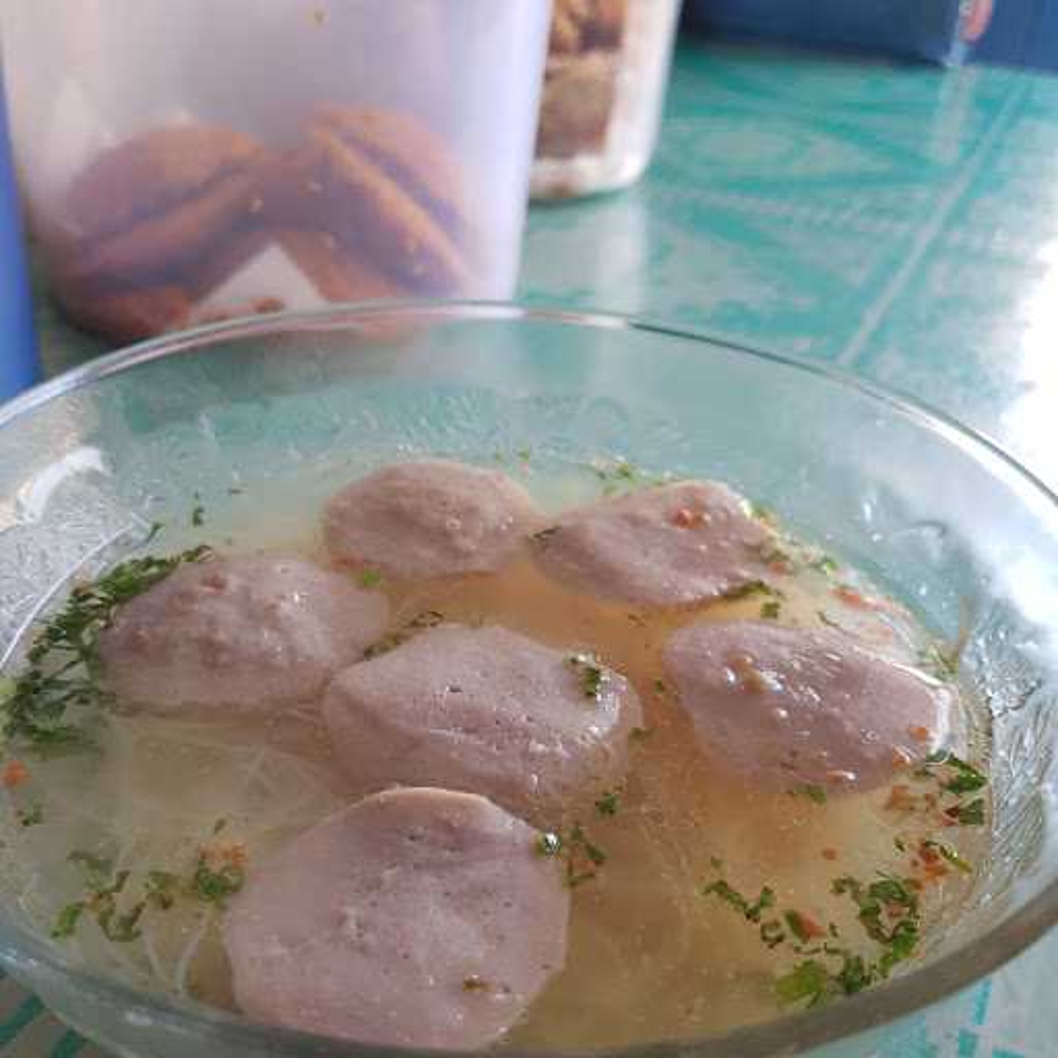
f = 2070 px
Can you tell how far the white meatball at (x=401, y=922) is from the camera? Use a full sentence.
The white meatball at (x=401, y=922) sits 9.0 in from the camera.
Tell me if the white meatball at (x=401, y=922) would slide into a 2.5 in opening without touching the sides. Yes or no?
yes
